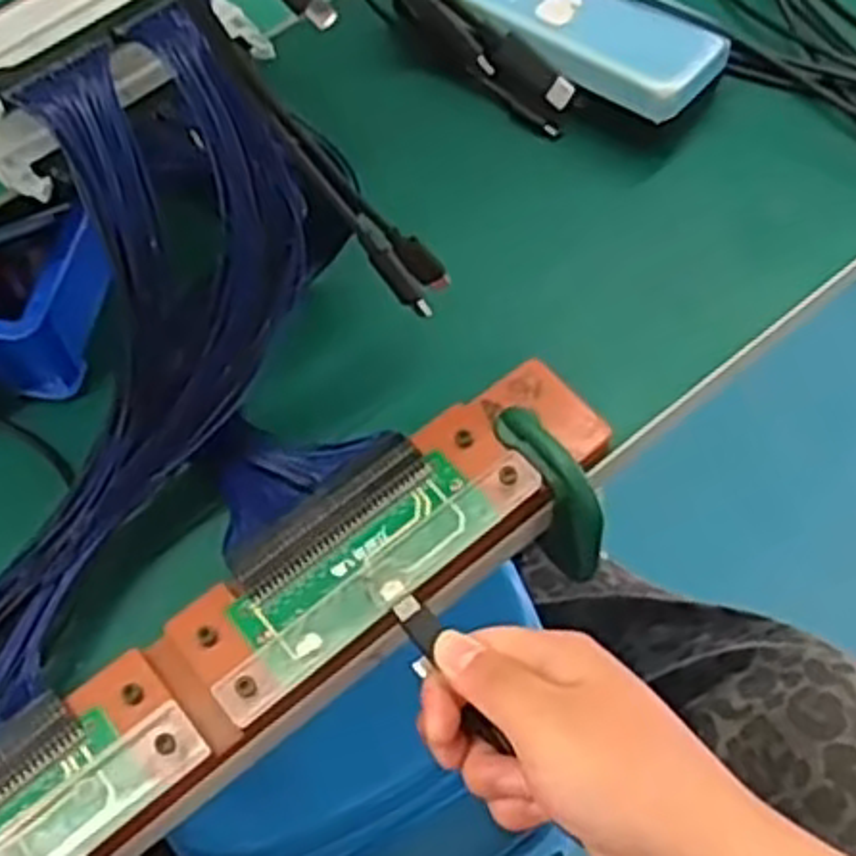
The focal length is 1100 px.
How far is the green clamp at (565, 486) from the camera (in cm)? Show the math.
Opposite edges: (520, 406), (588, 580)
Real span ~ 7.4 cm
Apparent span = sqrt((588 - 520)**2 + (580 - 406)**2) = 187 px
Distance from the camera = focal length * real span / apparent span = 1100 * 7.4 / 187 = 43.5 cm
